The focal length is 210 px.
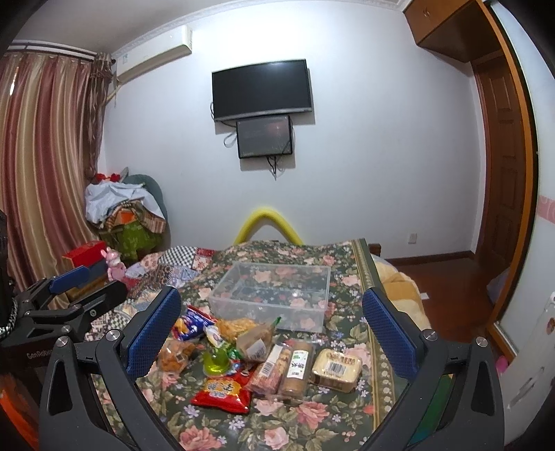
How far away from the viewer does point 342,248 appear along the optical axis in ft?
2.559

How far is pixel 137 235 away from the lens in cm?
147.7

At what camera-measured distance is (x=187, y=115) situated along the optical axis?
1.502 m

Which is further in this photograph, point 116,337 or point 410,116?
point 410,116

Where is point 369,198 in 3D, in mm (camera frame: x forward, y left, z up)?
(1544, -770, 246)

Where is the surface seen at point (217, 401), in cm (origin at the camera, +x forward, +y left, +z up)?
(24.0, 8.1, -25.8)

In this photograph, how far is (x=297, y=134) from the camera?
1463 mm

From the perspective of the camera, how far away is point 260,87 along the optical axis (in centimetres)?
130.9

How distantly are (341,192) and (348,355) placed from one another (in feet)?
4.651

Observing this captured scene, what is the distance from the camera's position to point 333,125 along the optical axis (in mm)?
1404

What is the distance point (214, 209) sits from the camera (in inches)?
68.07

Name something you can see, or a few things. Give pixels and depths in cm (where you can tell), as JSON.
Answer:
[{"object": "brown cylinder pack", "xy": [297, 368], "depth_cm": 28.9}, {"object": "green jelly cup", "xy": [217, 361], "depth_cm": 31.0}, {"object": "empty clear plastic bin", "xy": [274, 295]}, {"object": "tan box", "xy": [335, 368], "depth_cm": 27.6}, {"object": "red bag", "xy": [224, 389], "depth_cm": 25.9}]

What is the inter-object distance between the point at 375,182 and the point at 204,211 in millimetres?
1404

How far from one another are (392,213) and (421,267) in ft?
2.045

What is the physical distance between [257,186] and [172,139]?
0.851 meters

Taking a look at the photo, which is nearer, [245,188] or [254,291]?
[254,291]

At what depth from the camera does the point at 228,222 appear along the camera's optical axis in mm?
1750

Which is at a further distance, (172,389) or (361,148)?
(361,148)
